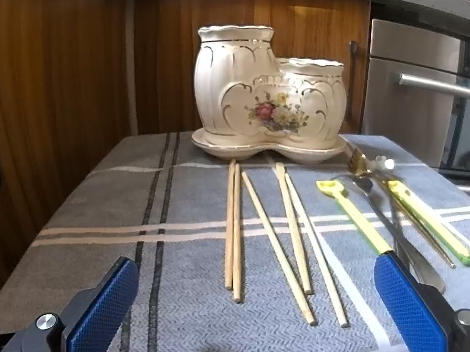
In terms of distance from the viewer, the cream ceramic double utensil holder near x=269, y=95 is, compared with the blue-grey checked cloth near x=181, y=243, farther.
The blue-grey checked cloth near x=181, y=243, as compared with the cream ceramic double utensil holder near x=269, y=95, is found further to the left in the image.
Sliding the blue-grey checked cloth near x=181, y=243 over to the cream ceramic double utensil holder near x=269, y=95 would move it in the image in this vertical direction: up.
